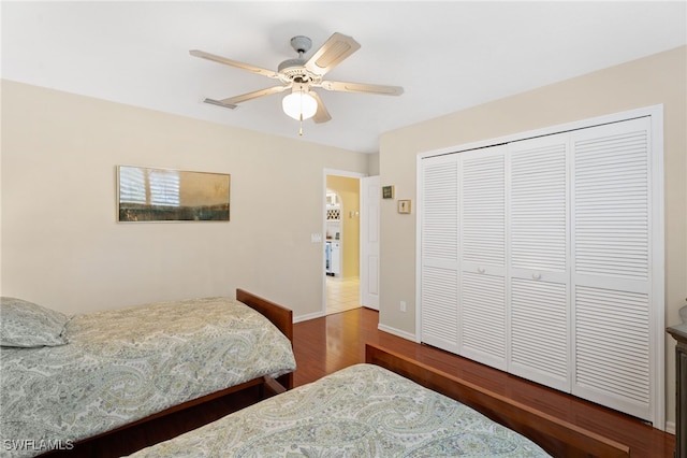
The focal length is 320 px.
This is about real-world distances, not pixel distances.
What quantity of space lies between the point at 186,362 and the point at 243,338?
378 mm

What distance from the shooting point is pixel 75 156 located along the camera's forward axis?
2848mm

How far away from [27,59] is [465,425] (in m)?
3.49

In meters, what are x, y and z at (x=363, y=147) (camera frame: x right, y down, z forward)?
(0.30, -1.23, 4.87)

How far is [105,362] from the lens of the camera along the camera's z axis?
180 cm

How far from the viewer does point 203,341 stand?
2113 millimetres

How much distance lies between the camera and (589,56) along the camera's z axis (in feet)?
7.23

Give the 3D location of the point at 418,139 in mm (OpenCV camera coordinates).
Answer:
(847, -1018, 3639)

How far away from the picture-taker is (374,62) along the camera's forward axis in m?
2.29

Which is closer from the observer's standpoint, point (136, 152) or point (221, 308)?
point (221, 308)

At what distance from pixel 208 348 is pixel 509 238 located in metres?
2.62

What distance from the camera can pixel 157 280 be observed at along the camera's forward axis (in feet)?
10.8

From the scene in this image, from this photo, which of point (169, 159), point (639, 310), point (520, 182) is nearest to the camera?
point (639, 310)

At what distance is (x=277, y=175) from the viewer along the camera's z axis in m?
4.20

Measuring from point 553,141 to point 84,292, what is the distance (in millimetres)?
4276

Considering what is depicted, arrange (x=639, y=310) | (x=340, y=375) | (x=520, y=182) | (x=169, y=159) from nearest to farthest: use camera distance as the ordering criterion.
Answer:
1. (x=340, y=375)
2. (x=639, y=310)
3. (x=520, y=182)
4. (x=169, y=159)

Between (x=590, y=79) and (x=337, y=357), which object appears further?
(x=337, y=357)

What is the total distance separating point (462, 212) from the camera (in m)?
3.25

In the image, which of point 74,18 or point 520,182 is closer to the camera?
point 74,18

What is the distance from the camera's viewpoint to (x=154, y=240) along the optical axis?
3.27 m

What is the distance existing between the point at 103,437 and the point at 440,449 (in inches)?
79.0

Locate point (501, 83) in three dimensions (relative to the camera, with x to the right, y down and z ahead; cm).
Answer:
(130, -119, 263)

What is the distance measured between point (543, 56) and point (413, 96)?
1.02 metres
